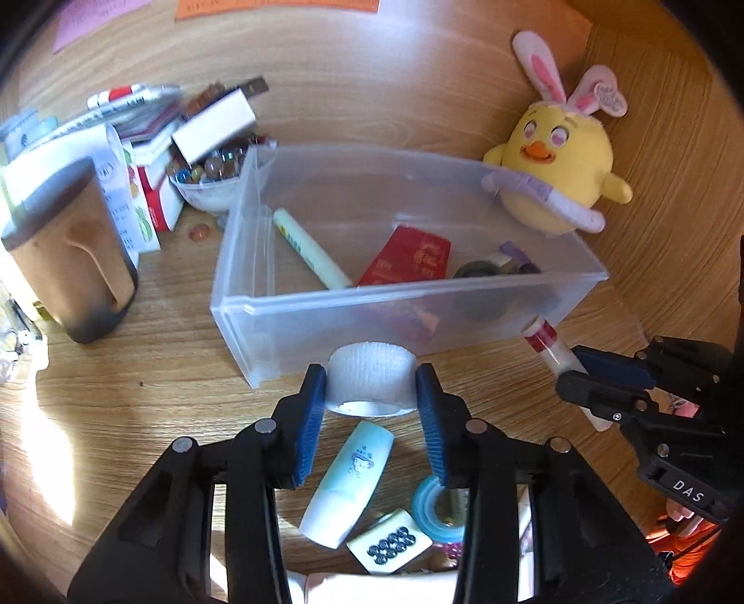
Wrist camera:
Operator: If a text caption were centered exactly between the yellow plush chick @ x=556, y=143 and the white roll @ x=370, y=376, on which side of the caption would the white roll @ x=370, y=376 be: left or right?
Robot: left
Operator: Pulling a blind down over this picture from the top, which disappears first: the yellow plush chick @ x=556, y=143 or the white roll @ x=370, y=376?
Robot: the yellow plush chick
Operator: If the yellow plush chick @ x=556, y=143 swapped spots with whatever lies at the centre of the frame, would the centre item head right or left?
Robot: right
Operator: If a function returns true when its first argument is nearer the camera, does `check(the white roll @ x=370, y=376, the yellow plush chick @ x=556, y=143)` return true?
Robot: yes
